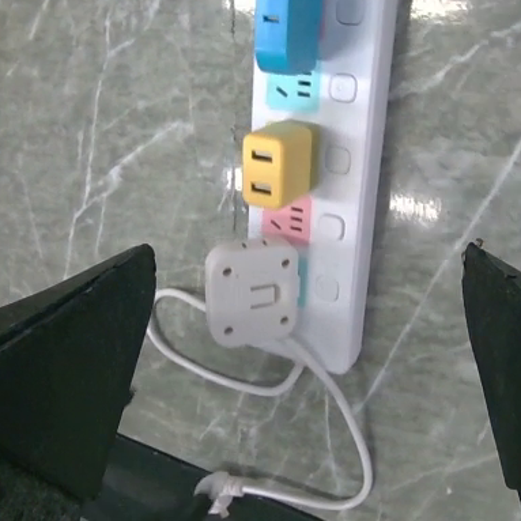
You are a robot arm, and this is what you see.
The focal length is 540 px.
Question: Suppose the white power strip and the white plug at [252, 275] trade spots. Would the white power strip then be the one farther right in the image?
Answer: no

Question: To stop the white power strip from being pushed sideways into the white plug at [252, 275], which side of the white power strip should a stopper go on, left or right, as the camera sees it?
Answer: left

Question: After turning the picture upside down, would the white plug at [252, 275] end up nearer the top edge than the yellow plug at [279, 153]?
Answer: yes

